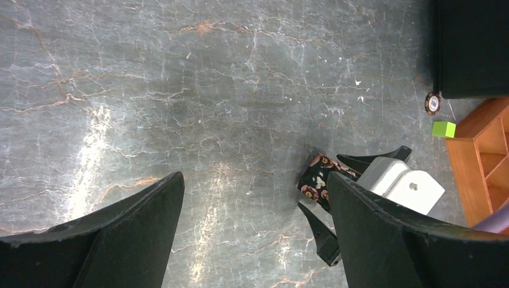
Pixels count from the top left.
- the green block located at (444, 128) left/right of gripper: right
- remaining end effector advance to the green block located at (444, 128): 8.7 inches
